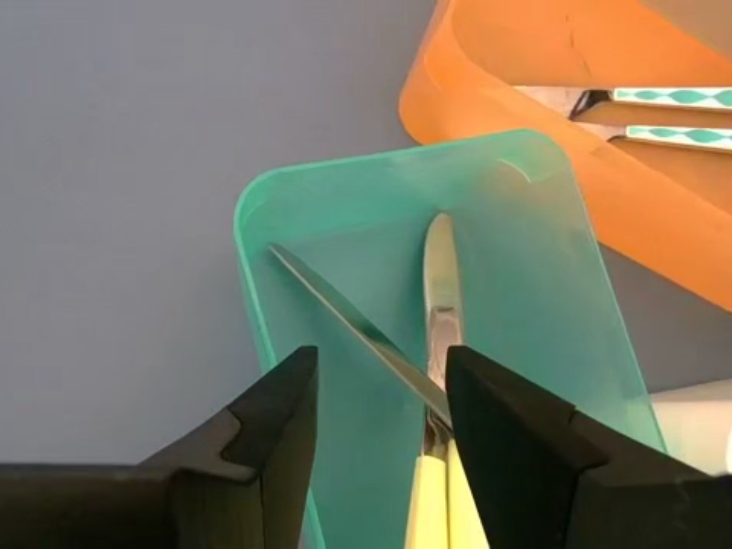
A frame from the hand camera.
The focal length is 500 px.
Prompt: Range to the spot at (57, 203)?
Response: 18.8 centimeters

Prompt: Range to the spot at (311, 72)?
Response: 23.5 centimeters

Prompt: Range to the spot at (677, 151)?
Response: 30.2 centimeters

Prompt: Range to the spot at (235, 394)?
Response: 19.7 centimeters

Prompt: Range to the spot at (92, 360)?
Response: 18.2 centimeters

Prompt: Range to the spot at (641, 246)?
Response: 25.7 centimeters

